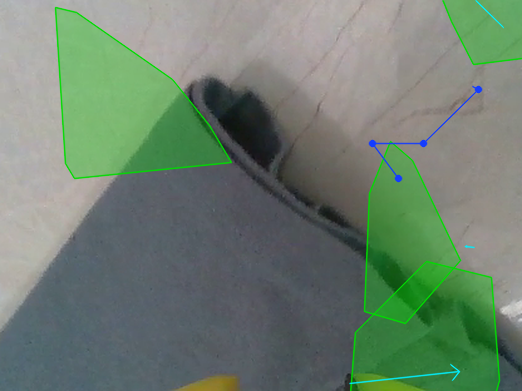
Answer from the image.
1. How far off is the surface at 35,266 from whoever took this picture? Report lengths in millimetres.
Approximately 202 millimeters
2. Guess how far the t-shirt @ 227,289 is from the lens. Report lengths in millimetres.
Approximately 149 millimeters
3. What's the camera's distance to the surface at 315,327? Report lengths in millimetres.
Approximately 139 millimeters
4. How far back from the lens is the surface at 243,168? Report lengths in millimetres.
Approximately 134 millimeters
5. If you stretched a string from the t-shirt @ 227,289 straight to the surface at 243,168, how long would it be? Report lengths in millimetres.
Approximately 39 millimeters
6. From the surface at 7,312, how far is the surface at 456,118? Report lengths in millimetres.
Approximately 202 millimeters
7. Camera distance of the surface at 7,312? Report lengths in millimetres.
Approximately 221 millimeters
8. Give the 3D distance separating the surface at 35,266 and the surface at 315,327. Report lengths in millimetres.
Approximately 125 millimeters
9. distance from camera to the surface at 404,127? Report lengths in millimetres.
Approximately 126 millimeters
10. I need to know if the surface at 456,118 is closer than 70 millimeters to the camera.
No
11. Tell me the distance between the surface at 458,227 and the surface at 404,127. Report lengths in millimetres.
Approximately 31 millimeters
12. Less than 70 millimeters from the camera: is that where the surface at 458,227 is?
No
